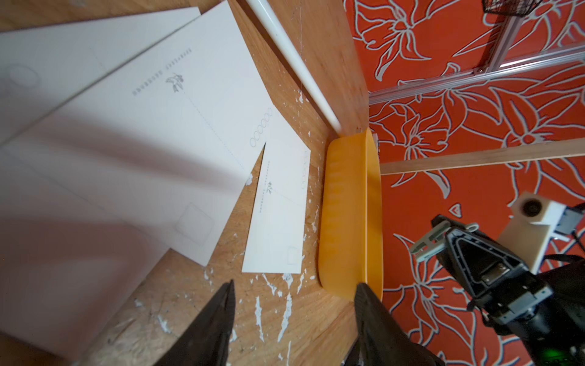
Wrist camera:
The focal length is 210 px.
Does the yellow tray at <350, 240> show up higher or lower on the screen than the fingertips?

higher

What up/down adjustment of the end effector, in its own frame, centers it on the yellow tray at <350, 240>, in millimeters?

down 91

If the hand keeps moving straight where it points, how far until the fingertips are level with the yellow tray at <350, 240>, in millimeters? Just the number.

130

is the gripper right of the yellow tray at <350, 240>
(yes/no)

no

